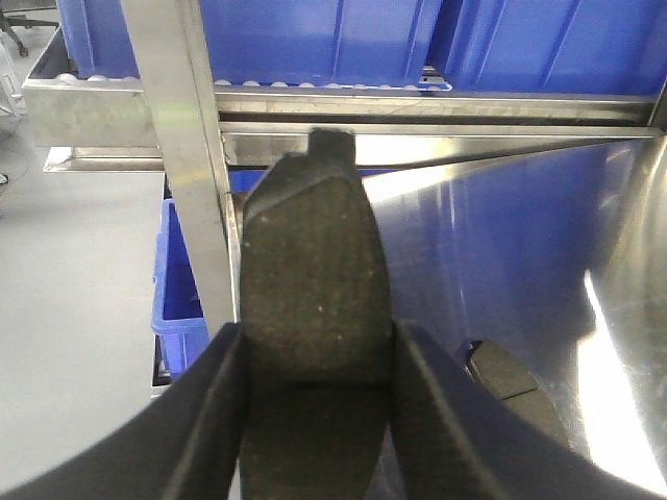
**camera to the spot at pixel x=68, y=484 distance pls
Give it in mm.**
about 60 millimeters

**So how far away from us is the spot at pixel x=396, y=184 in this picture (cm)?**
about 58 centimeters

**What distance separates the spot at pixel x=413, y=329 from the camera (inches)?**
about 4 inches

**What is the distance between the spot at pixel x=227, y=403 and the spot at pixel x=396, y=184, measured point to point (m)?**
about 0.50 meters

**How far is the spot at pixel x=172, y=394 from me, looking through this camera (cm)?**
about 9 centimeters

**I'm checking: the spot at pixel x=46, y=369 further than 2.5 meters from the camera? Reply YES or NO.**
NO

